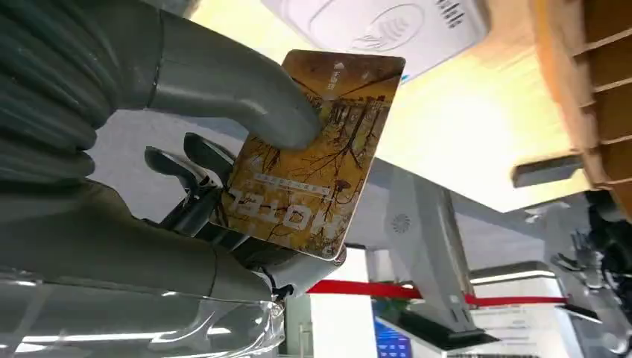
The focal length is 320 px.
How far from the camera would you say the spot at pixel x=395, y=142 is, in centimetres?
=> That's 35.5 centimetres.
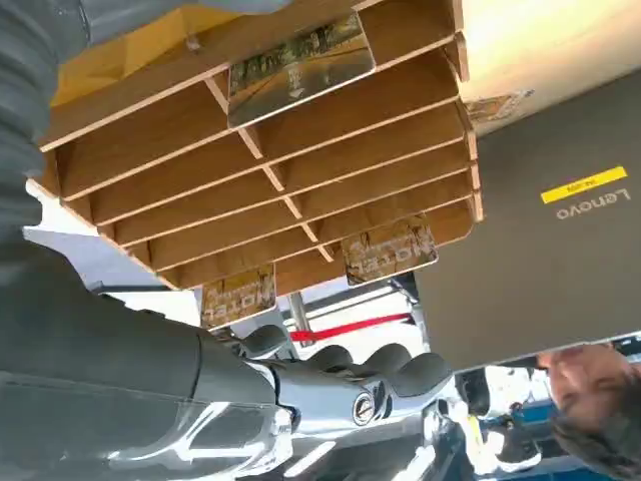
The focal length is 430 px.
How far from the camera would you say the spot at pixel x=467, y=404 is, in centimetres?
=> That's 211.9 centimetres.
